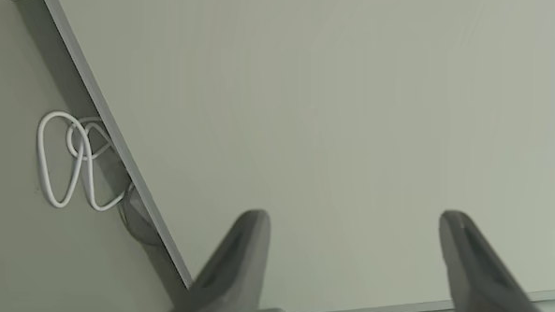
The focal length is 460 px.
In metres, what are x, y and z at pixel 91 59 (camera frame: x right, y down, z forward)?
(-0.271, -0.143, 0.756)

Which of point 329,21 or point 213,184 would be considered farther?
point 213,184

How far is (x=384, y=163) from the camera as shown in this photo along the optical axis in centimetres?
73.3

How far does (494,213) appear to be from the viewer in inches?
28.84

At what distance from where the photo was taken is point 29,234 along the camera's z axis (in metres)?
0.705

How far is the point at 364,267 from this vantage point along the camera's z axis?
2.770ft

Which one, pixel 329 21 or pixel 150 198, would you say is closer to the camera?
pixel 329 21

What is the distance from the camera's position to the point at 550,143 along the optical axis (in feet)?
2.150

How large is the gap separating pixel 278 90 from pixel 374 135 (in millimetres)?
164

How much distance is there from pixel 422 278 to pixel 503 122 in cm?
34.5

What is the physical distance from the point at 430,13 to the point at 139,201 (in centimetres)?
63.1

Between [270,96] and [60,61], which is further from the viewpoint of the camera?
[60,61]

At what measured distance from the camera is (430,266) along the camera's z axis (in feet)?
2.658

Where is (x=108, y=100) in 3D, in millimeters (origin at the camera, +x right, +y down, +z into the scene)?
(-258, -85, 784)

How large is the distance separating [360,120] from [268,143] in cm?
15.6

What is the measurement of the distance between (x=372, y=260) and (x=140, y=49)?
20.48 inches

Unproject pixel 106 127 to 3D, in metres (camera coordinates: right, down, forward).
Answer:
(-0.270, -0.044, 0.806)

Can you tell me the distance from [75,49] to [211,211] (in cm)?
32.6

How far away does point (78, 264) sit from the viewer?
782 mm

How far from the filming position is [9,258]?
66.8 cm

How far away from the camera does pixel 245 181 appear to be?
806 millimetres
